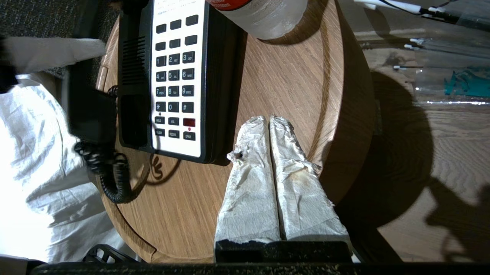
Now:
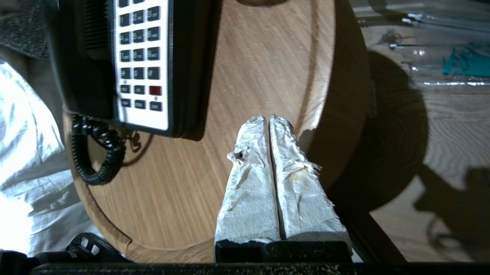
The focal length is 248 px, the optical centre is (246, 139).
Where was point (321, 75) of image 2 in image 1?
[333, 106]
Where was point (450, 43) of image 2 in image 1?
[450, 66]
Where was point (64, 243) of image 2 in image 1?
[80, 254]
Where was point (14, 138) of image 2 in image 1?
[42, 152]
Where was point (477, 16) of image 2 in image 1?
[474, 43]
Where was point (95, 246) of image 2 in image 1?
[110, 257]
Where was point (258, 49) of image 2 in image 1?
[278, 81]
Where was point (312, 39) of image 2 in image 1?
[325, 75]
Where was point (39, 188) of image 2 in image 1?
[61, 200]
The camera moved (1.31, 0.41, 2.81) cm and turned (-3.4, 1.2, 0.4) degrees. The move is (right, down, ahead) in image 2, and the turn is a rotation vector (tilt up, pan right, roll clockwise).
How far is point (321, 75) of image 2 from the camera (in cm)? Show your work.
Match in image 1: (333, 106)
Lens distortion: small
Without the rotation = (333, 106) rotated by (3.4, -1.2, -0.4) degrees = (328, 91)
Disparity in y = 91 - 75 = 16 px
Pixels from centre = 91 - 139 = -48 px
Depth = (focal length · move down - pixels from centre · move ahead) / disparity = (248 · 0.41 - (-48) · 2.81) / 16 = (101.68 - (-134.88)) / 16 = 236.56 / 16 = 14.8 cm
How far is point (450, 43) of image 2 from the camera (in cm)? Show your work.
Match in image 1: (450, 66)
Lens distortion: small
Without the rotation = (450, 66) rotated by (3.4, -1.2, -0.4) degrees = (445, 50)
Disparity in y = 50 - 43 = 7 px, too small to triangulate
Depth by eye ≈ 47.4 cm
